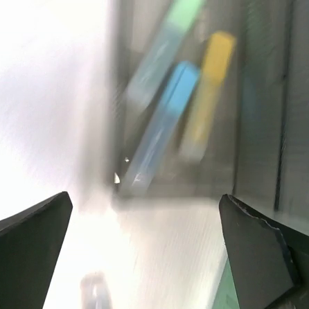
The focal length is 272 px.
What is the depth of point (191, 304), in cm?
28.7
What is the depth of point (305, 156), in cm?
16.1
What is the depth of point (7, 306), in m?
0.089
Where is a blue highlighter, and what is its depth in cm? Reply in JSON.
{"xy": [163, 121], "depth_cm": 24.7}
